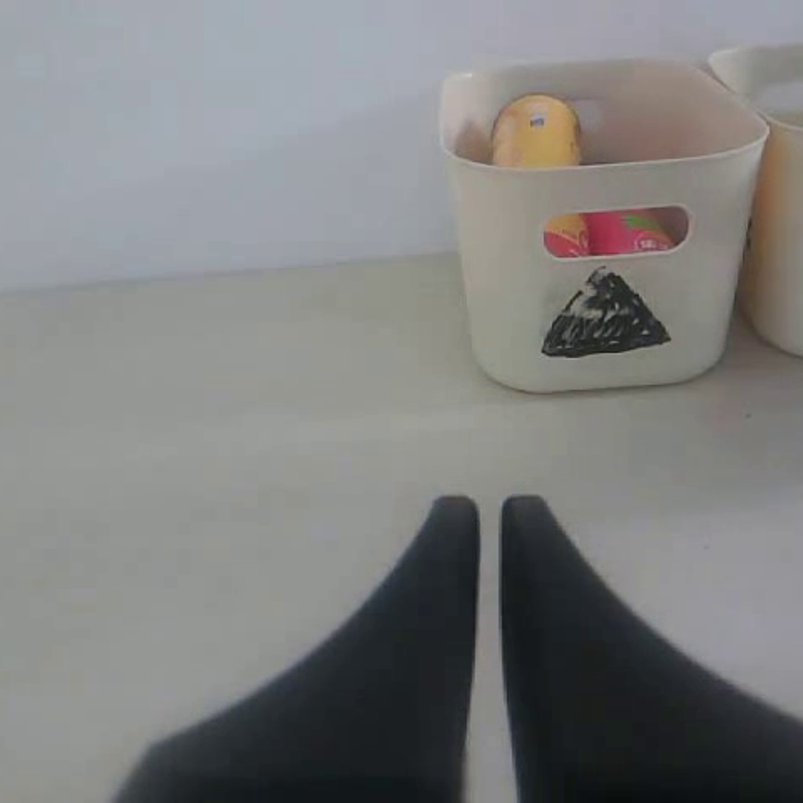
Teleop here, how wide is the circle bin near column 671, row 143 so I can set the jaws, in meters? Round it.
about 0.16 meters

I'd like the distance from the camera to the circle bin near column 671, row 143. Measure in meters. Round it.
about 0.62 meters

